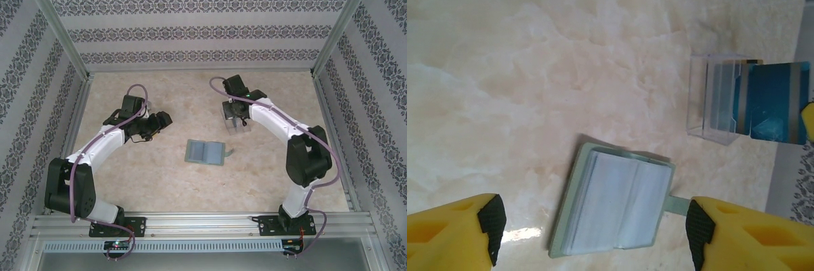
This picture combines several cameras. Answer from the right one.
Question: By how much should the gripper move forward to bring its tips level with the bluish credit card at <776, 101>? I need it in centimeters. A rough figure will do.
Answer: Measured along the approach axis, the fingertips are short of the bluish credit card at <776, 101> by 19 cm.

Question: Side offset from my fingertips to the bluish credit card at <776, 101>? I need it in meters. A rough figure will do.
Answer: The TCP must translate sideways to align with the bluish credit card at <776, 101>, by 0.20 m to the right.

